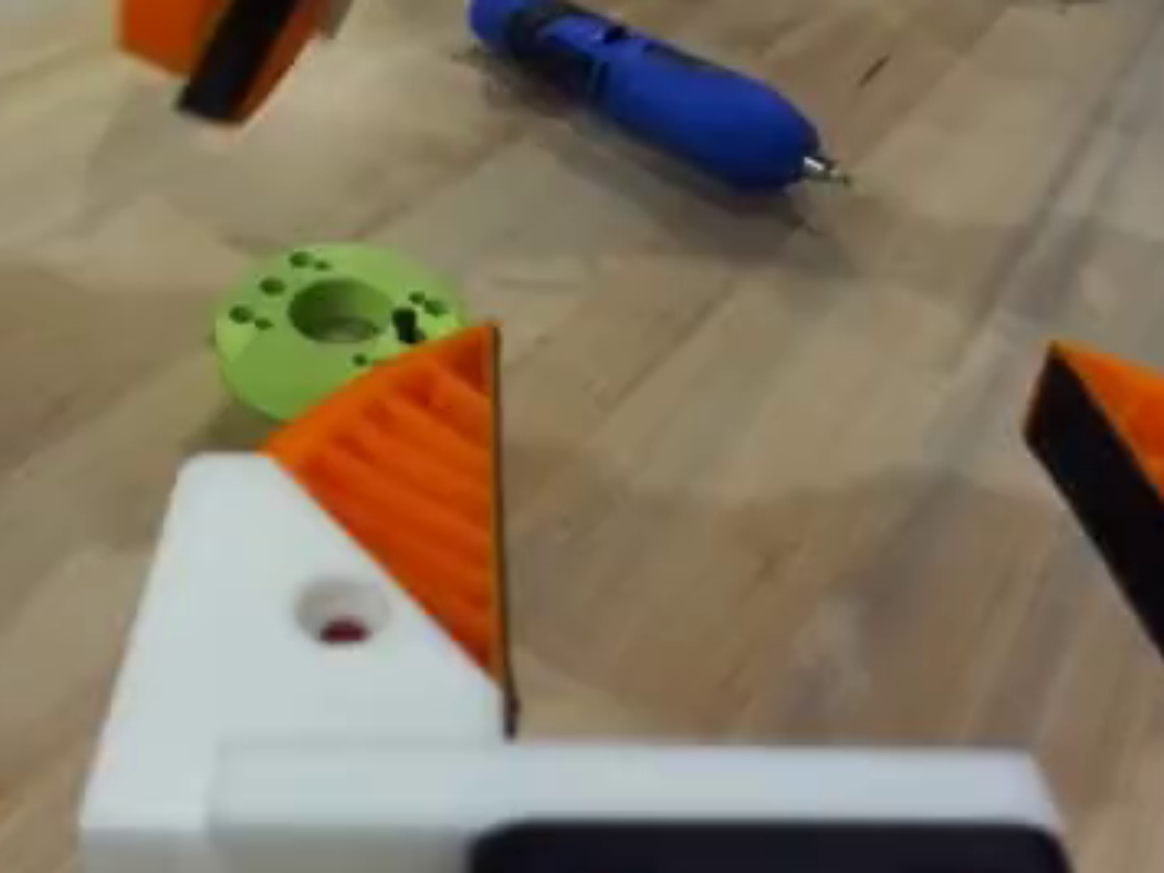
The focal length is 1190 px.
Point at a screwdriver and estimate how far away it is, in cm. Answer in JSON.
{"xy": [652, 80], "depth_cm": 56.2}
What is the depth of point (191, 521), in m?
0.166
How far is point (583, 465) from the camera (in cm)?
40.6
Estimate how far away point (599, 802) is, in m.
0.120
